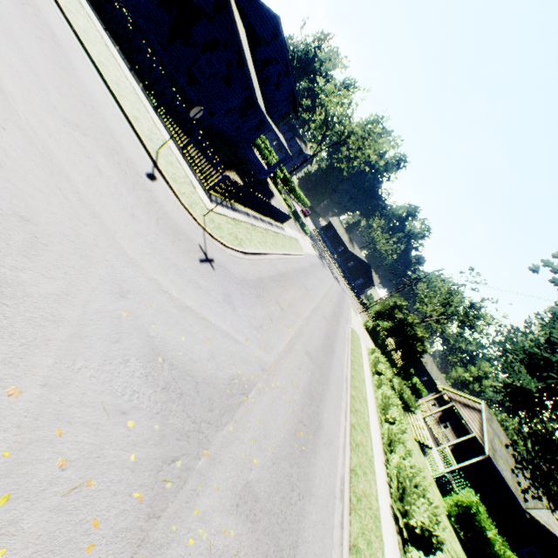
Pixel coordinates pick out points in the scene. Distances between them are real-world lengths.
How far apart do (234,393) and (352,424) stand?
817cm

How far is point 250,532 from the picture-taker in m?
4.91

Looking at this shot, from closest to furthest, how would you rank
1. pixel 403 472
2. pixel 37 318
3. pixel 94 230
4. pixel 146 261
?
pixel 37 318
pixel 94 230
pixel 146 261
pixel 403 472

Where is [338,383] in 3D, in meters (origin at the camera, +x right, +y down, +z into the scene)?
(3.11, 5.43, 14.55)

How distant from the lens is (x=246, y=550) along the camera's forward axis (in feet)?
15.2

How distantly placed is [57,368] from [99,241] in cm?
284

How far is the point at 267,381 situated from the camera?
830 cm

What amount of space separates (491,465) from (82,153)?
36.4 metres

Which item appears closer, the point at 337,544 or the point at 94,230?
the point at 94,230

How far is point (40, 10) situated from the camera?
913 cm

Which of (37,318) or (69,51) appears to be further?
(69,51)

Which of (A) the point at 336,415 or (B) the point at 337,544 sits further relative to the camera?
(A) the point at 336,415

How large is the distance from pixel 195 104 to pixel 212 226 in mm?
13918

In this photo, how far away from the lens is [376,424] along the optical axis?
1598 cm

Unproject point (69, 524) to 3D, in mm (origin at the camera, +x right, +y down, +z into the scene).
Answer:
(-2259, 2644, 3006)

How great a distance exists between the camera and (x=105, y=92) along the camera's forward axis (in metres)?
9.95

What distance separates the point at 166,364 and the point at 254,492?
9.99 feet

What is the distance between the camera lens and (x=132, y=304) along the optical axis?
5.47 metres

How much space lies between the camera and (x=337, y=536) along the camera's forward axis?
7.07 m

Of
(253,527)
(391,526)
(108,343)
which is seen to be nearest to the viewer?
(108,343)

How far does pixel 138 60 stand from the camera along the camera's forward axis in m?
13.9

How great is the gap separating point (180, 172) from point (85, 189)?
5.97 metres

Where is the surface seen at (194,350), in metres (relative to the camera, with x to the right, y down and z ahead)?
(-1.90, 1.62, 6.30)
